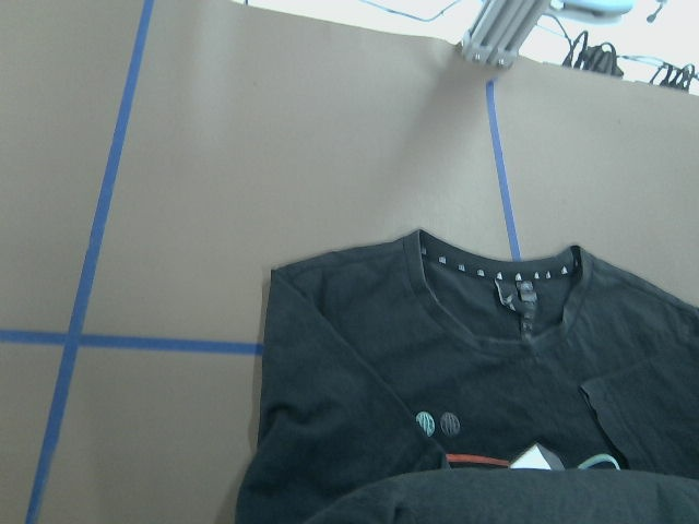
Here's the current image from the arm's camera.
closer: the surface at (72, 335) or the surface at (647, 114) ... the surface at (72, 335)
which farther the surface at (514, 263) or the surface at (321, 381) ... the surface at (514, 263)
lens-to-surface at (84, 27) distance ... 521 mm
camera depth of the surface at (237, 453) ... 390 mm
